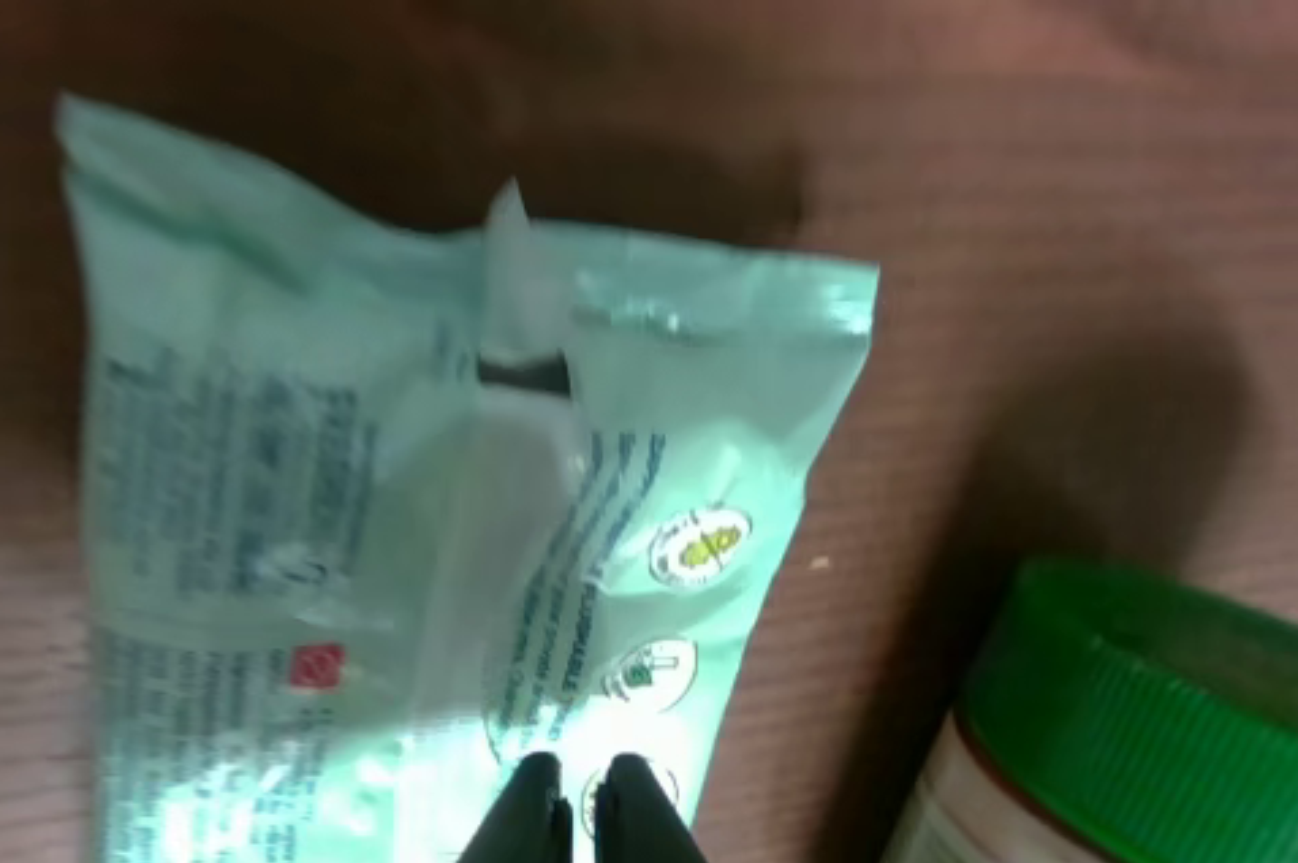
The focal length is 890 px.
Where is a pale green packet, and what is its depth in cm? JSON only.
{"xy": [433, 568], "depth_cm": 9.0}
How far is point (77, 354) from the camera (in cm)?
9.4
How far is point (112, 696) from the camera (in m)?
0.089
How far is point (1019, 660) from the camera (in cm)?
12.1
